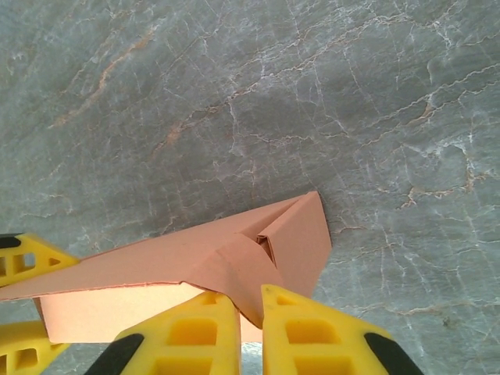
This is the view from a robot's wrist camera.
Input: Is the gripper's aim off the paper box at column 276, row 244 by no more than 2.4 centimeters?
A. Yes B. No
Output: A
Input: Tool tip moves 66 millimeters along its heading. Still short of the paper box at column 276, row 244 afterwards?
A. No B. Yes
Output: A
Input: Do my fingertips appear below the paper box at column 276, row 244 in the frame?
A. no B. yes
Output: B
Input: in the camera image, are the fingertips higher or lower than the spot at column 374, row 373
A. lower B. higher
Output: B
